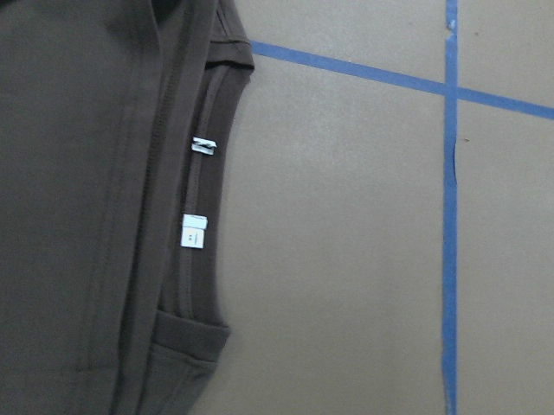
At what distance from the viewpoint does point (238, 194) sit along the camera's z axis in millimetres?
249

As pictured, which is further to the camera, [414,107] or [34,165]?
[414,107]

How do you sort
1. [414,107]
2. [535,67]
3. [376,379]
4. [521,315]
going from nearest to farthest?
[376,379] → [521,315] → [414,107] → [535,67]

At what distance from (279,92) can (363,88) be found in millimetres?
61

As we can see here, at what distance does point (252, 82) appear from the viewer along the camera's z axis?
27.2cm

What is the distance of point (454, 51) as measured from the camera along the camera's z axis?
307 millimetres

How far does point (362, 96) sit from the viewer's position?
0.926ft

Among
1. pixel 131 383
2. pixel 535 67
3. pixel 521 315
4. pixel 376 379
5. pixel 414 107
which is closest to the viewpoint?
pixel 131 383

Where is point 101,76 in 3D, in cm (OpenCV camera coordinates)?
(-11.2, -8.2, 25.3)

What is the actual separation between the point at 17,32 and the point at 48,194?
4.39 inches

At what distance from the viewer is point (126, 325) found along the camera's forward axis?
0.22 meters

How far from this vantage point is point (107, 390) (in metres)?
0.21

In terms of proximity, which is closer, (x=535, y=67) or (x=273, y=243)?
(x=273, y=243)

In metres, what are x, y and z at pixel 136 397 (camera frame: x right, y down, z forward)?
(-0.074, 0.099, 0.208)

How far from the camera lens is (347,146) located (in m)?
0.27

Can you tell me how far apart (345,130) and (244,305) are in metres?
0.13

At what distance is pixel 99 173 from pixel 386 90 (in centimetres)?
20.0

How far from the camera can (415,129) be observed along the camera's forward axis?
0.28 metres

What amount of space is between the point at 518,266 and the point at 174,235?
0.22 meters

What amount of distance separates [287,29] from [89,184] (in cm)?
17.2

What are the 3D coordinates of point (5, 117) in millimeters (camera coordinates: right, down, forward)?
(-162, -53, 237)

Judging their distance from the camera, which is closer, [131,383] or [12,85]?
[131,383]

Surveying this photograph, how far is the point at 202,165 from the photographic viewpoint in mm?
248
